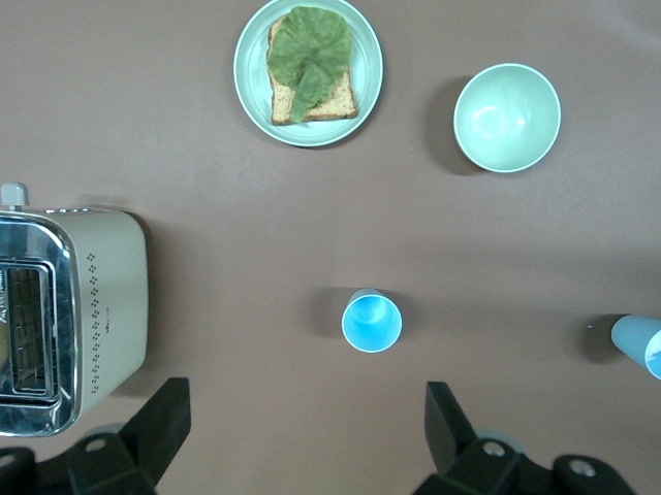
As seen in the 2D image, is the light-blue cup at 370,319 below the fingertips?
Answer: No.
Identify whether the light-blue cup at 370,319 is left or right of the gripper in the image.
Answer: Right.
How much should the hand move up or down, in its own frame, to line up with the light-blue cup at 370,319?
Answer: Down 7.5 cm.
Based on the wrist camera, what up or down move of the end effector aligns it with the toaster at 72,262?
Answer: Up 2.8 cm.
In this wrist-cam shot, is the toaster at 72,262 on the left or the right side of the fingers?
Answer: Left.
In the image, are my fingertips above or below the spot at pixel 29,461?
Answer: Above.
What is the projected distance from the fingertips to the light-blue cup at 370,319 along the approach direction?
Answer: 42.6 cm.
